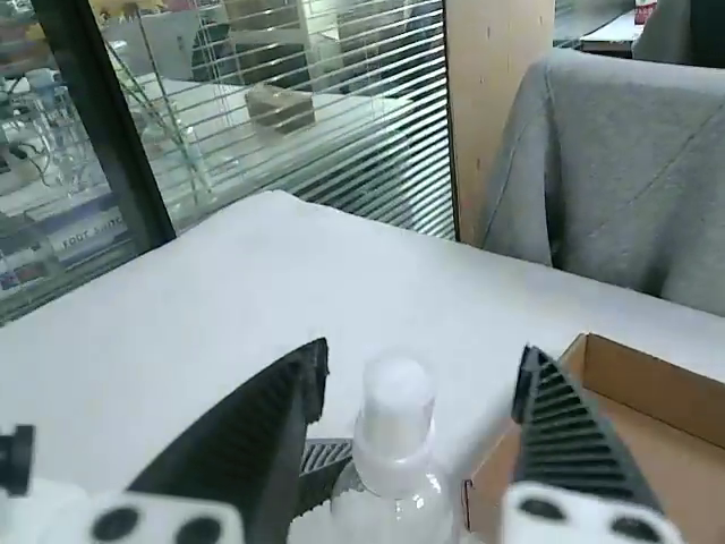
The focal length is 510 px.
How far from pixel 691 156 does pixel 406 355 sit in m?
0.274

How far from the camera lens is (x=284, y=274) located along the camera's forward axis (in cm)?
58.6

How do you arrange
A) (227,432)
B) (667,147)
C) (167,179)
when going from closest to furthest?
1. (227,432)
2. (667,147)
3. (167,179)

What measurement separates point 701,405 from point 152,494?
349 mm

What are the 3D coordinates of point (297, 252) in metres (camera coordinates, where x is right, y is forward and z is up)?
(-0.094, 0.624, 0.025)

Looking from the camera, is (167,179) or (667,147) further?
(167,179)

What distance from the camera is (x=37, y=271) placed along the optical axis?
0.663 m

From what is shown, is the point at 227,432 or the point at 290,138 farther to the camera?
the point at 290,138

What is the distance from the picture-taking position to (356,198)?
102.7 centimetres

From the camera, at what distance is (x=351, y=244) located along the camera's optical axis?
62.4 cm

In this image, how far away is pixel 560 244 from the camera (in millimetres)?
515

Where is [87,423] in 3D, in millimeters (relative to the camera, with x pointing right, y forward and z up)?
(-242, 435, -128)

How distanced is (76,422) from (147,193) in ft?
1.260

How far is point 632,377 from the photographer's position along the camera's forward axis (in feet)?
1.151

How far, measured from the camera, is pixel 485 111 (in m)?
0.906

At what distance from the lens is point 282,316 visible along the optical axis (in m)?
0.521

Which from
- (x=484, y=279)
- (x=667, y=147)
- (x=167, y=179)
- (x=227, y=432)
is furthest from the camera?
(x=167, y=179)

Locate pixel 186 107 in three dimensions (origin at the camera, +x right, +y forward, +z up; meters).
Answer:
(-0.270, 0.738, 0.238)

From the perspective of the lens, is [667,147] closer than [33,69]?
Yes

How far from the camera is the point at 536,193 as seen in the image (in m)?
0.501

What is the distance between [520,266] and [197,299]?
352 mm

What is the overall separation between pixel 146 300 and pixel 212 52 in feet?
1.259

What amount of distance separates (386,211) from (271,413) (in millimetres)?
1016
